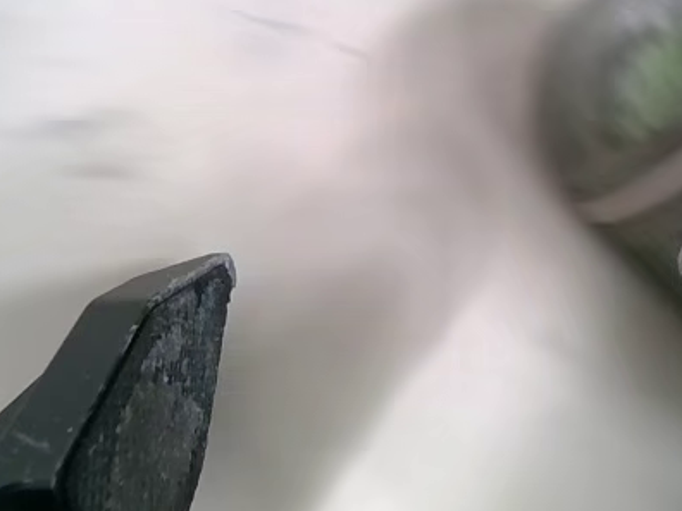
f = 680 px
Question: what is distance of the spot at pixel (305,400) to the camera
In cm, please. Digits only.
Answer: 10.8

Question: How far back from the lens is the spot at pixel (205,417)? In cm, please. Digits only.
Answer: 9.2

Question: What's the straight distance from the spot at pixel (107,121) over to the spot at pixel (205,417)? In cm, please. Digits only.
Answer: 5.0

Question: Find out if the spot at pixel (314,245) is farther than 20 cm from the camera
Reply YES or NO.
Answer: NO

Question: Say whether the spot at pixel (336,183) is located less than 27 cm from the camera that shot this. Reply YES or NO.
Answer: YES

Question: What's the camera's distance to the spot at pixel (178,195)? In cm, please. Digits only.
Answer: 10.9

